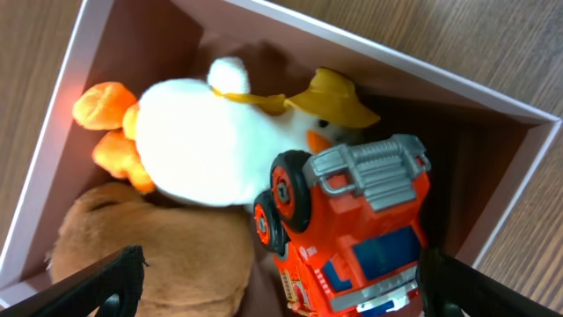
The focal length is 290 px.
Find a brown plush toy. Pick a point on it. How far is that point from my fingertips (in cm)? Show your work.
Where the fingertips would meet: at (278, 260), depth ~ 9.5 cm
Brown plush toy: at (168, 256), depth ~ 13.8 cm
Ahead = object depth - fingertip depth = 13.8 - 9.5 = 4.3 cm
Right of the fingertips ~ -5.4 cm
Down from the fingertips ~ 1.4 cm
Distance = sqrt(ahead**2 + right**2 + down**2) = sqrt(4.3**2 + (-5.4)**2 + 1.4**2) = 7.0 cm
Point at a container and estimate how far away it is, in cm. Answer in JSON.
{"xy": [142, 40], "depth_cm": 16.0}
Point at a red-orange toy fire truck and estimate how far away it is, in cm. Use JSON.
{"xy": [361, 238], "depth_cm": 10.8}
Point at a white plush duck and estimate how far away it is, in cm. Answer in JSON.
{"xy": [203, 132], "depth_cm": 13.7}
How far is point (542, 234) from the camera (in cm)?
16.9
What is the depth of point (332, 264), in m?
0.113
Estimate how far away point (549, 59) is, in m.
0.163
